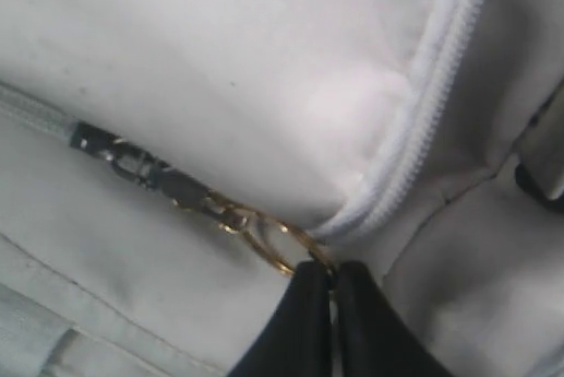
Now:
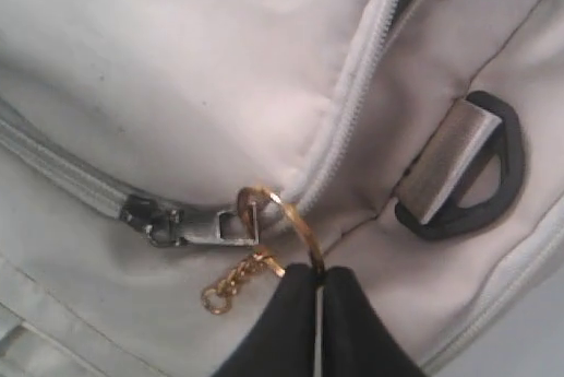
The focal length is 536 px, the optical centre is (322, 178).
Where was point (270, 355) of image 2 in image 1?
on the gripper
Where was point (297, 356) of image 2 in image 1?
on the gripper
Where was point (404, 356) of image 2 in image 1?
on the gripper
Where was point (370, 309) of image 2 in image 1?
on the gripper
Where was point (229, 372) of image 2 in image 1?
on the gripper
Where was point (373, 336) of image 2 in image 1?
on the gripper
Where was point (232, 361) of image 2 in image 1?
on the gripper
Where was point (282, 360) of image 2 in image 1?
on the gripper
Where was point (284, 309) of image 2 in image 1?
on the gripper
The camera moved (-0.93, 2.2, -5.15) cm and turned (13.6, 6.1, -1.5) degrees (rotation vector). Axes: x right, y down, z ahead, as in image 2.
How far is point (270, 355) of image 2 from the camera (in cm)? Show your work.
Same point in image 1: it moves with the camera, so can't triangulate
Depth ≈ 8.3 cm
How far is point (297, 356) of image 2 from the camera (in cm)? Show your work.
Same point in image 1: it moves with the camera, so can't triangulate
Depth ≈ 8.4 cm
